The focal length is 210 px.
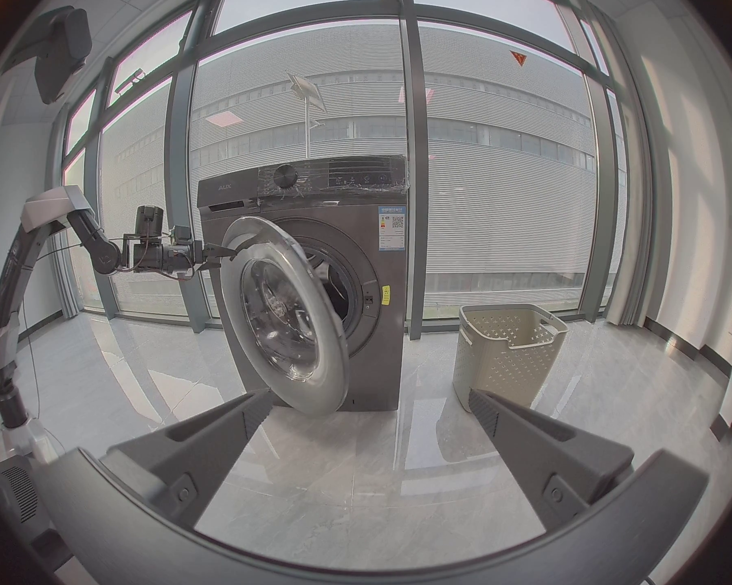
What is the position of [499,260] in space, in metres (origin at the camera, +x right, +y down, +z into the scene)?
(0.814, -0.192, 1.157)

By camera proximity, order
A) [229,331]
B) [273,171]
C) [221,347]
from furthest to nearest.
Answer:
[221,347], [229,331], [273,171]

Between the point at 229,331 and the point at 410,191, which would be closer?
the point at 229,331

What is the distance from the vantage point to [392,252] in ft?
1.727

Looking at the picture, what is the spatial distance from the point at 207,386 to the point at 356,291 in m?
0.884

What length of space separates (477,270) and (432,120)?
2.863 ft

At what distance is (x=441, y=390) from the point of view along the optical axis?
82.2cm

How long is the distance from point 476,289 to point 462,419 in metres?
0.817

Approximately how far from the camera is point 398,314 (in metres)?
0.585

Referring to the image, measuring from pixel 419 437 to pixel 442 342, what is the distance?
62.3 cm

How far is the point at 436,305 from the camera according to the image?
1273mm

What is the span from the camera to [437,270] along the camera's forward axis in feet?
3.861

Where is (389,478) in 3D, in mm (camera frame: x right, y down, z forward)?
(68, 544, 499)

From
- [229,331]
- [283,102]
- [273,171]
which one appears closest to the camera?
[273,171]

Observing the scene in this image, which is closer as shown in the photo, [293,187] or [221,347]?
[293,187]

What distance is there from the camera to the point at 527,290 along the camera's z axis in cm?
124.5

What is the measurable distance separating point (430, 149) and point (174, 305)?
2.094 meters

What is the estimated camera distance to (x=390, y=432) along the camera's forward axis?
65.4 cm

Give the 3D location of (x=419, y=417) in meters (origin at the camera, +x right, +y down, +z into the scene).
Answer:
(0.198, 0.462, 0.708)

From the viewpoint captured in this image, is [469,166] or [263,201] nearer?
[263,201]

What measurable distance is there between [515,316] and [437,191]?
28.28 inches

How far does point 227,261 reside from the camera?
482 mm

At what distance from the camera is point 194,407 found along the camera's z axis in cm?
68.1
